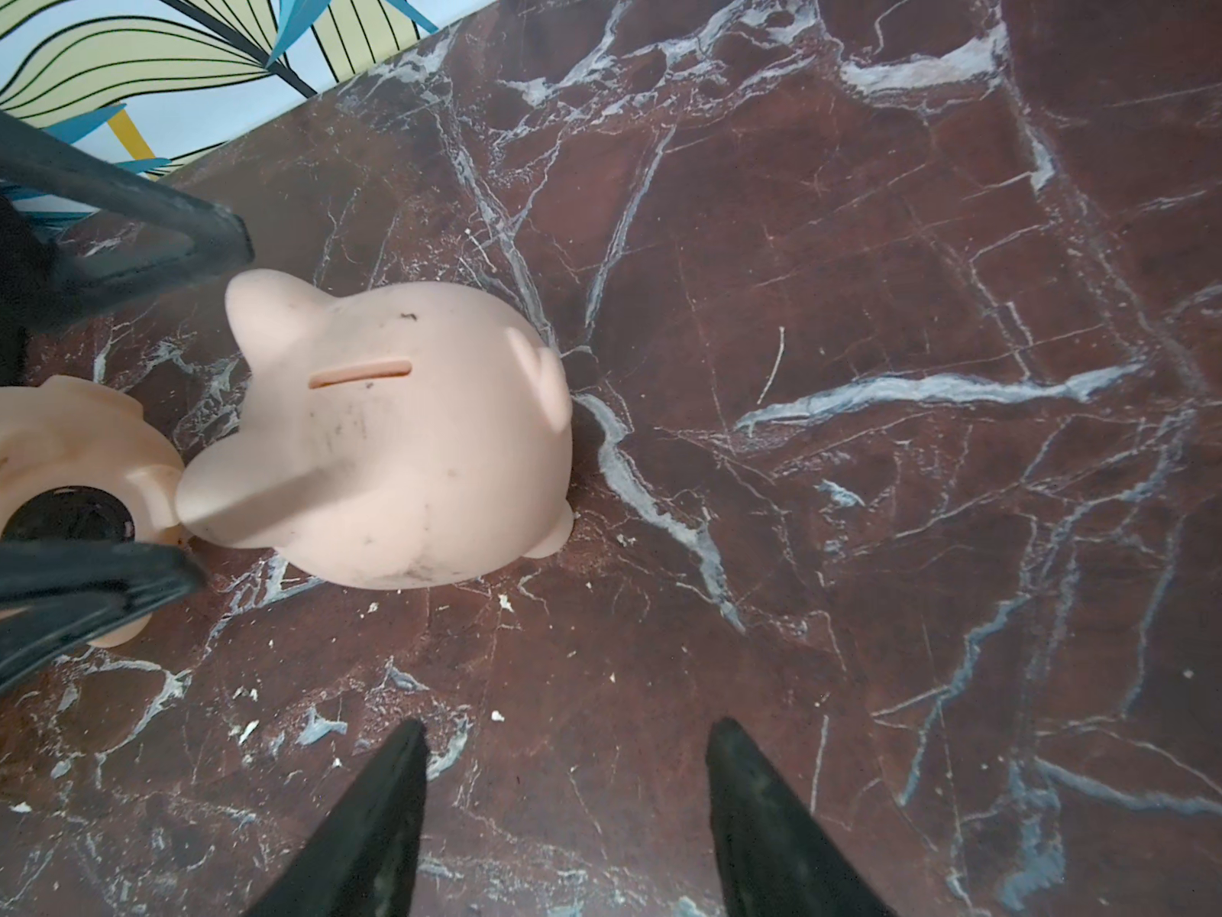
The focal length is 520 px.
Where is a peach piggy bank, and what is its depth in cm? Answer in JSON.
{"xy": [394, 463], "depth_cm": 14.1}
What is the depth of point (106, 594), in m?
0.101
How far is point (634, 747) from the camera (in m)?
0.187
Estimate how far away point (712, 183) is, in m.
0.251
